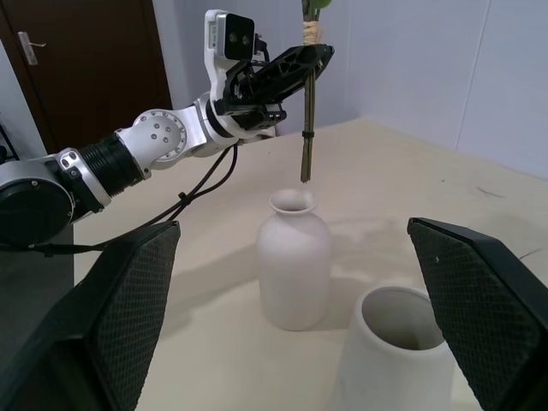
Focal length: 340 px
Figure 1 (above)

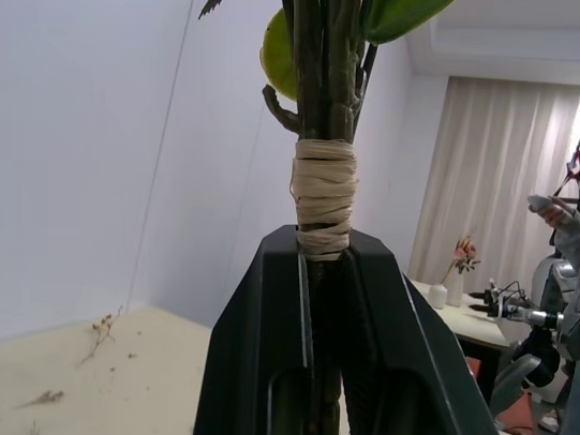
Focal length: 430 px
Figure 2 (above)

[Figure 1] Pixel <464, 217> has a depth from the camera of 0.51 m.
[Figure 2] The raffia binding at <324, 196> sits 0.08 m from the camera.
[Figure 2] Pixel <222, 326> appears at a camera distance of 0.07 m.
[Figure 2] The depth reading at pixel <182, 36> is 0.77 m.
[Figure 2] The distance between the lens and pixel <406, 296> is 0.07 m.
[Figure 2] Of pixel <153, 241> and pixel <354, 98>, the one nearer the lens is pixel <354, 98>.
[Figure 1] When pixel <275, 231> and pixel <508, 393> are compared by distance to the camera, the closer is pixel <508, 393>.
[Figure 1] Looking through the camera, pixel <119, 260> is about 0.07 m away.
